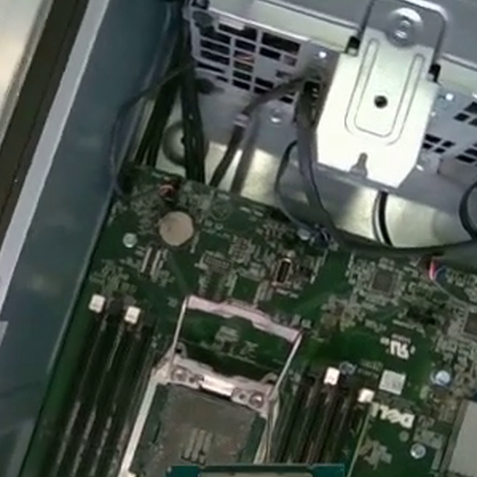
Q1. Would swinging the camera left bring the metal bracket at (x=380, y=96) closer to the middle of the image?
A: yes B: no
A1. B

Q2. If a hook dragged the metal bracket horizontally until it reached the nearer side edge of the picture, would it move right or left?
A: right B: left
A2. A

